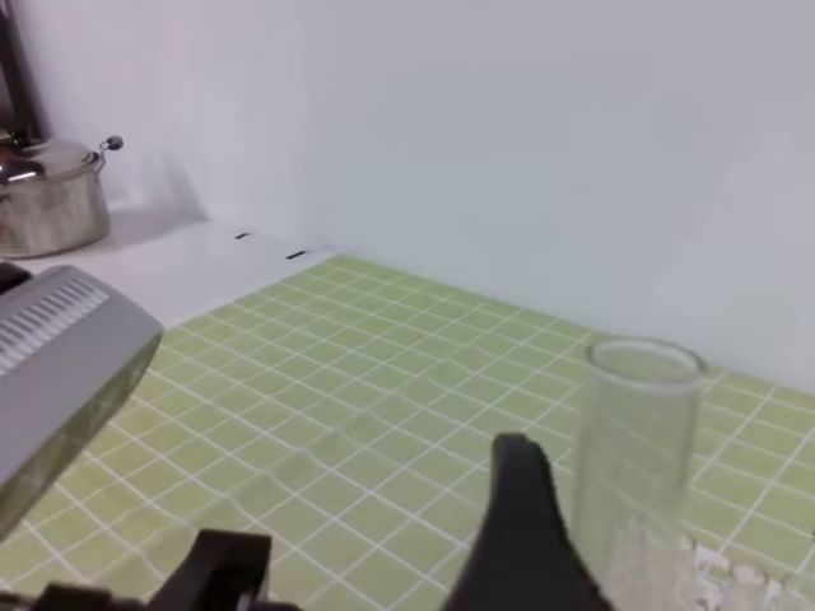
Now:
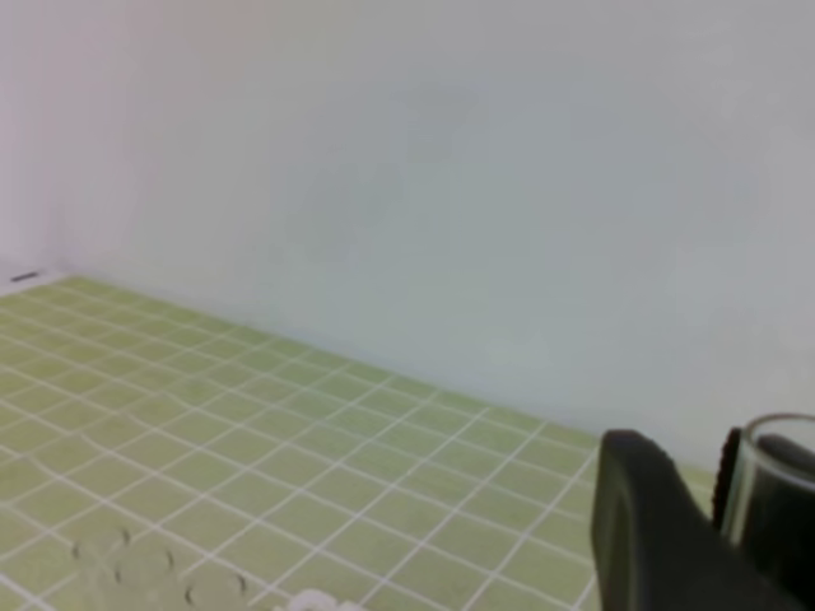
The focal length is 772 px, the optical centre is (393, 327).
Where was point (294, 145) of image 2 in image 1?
[546, 151]
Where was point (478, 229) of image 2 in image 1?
[717, 223]
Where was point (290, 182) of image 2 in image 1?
[541, 181]
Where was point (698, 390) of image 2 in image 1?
out of view
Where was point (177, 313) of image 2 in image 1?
[434, 288]
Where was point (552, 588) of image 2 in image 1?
[799, 523]
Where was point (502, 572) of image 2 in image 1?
[756, 509]
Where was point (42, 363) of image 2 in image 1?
[346, 334]
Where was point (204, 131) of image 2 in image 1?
[462, 139]
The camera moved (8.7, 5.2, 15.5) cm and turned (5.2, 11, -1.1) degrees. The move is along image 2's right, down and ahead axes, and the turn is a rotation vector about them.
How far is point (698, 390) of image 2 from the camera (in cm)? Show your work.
Same point in image 1: out of view, so can't triangulate
Estimated depth ≈ 53.8 cm
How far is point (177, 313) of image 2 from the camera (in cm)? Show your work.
Same point in image 1: (434, 288)
Lens distortion: small
Without the rotation = (434, 288) rotated by (-5.2, -11, 1.1) degrees = (285, 358)
Parallax in x = 285 − 177 = 108 px
Pixels from centre = 285 − 393 = -108 px
Depth = (focal length × move right − pixels from centre × move ahead) ÷ parallax = (772 × 8.7 − (-108) × 15.5) ÷ 108 = (6716.4 − (-1674)) ÷ 108 = 8390.4 ÷ 108 = 77.7 cm
